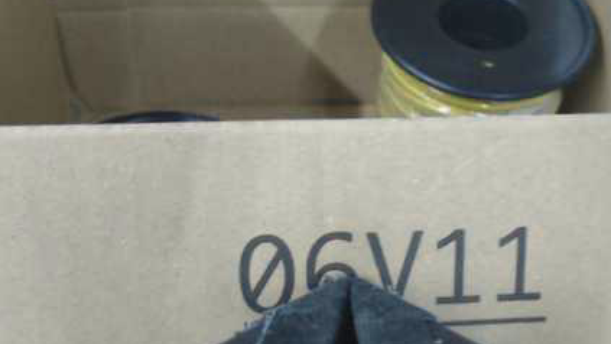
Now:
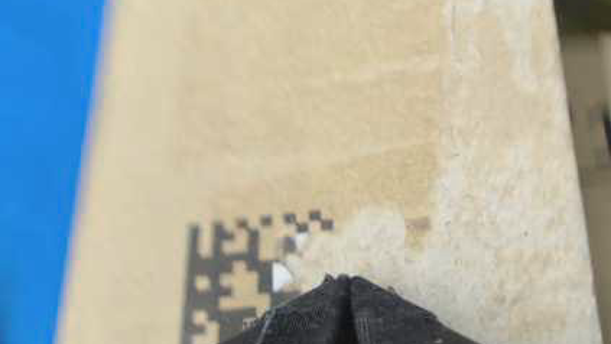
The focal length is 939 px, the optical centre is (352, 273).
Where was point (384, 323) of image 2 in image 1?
on the gripper
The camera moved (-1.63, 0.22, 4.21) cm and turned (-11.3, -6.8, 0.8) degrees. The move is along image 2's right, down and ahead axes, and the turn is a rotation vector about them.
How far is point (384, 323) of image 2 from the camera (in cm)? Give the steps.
In image 1: it moves with the camera, so can't triangulate
Estimated depth ≈ 13.2 cm
